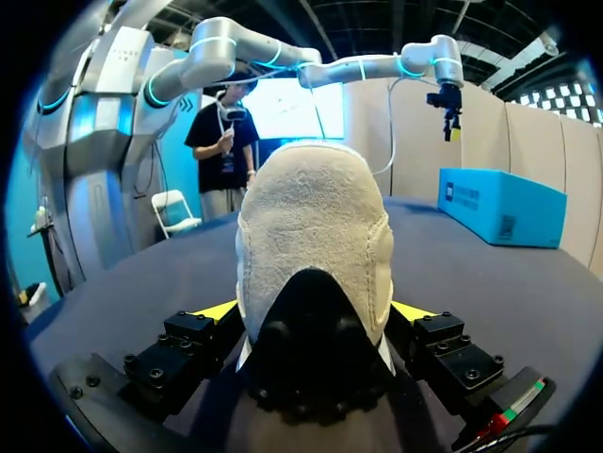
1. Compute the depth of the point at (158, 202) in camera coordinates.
1.644 m.
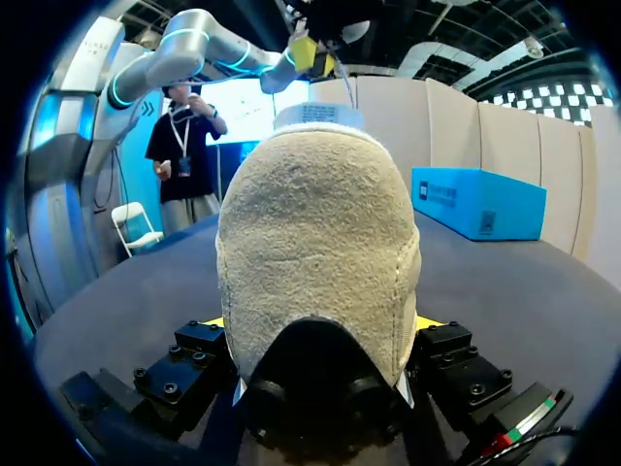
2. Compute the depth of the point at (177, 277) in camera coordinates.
0.203 m.
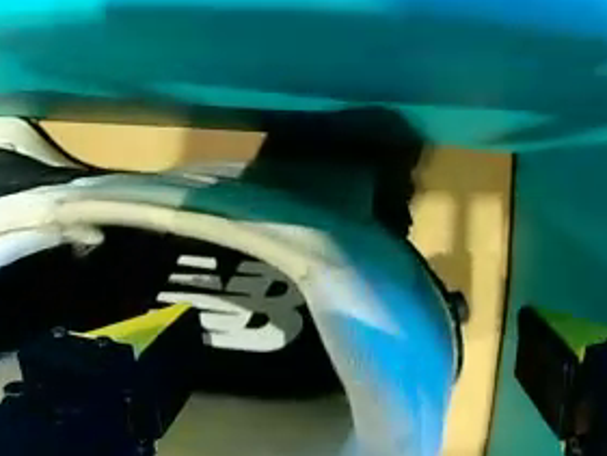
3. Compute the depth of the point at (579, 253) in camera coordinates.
0.128 m.
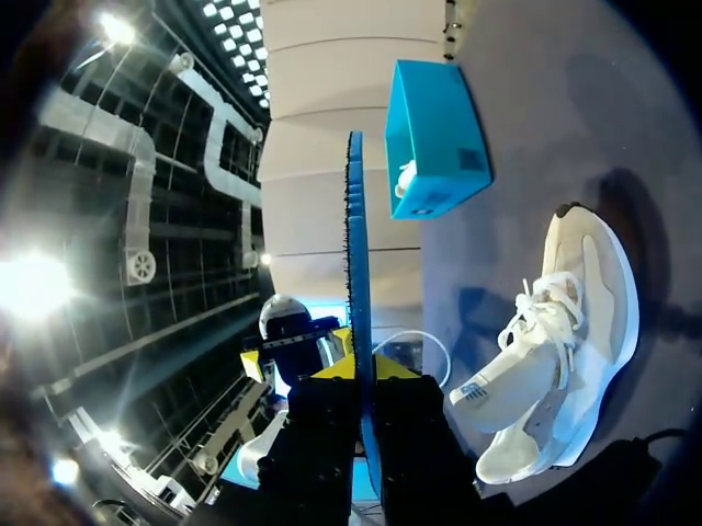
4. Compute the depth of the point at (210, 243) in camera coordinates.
5.174 m.
